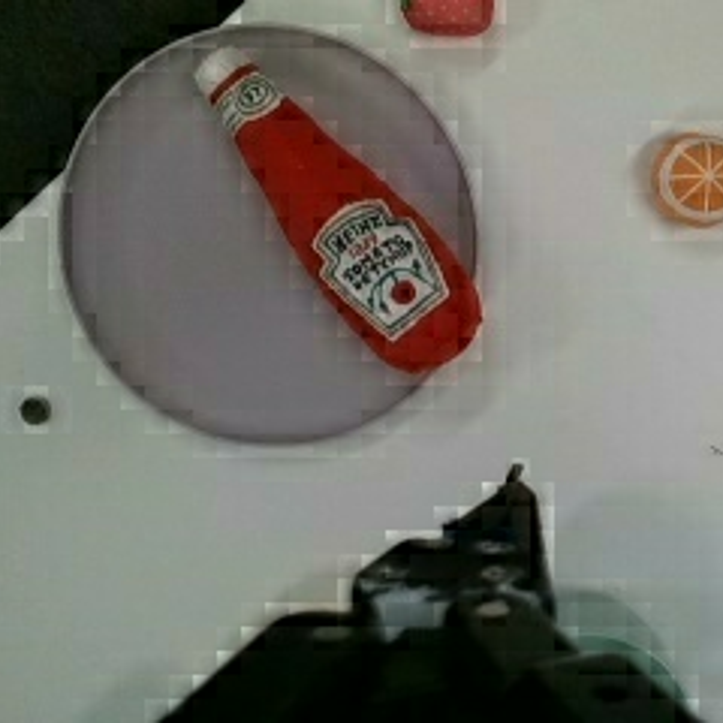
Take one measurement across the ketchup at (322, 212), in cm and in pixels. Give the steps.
Real span ~ 6.3 cm
Edge pixels: (287, 240), (375, 172)
Span in pixels = sqrt((375 - 287)**2 + (240 - 172)**2) = 111 px
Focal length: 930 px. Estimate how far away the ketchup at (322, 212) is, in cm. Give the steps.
Depth = focal length * real span / span in pixels = 930 * 6.3 / 111 = 52.8 cm
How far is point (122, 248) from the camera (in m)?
0.548
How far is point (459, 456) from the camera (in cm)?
57.7
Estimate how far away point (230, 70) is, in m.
0.522
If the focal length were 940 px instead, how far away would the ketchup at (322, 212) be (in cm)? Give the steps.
Depth = focal length * real span / span in pixels = 940 * 6.3 / 111 = 53.4 cm
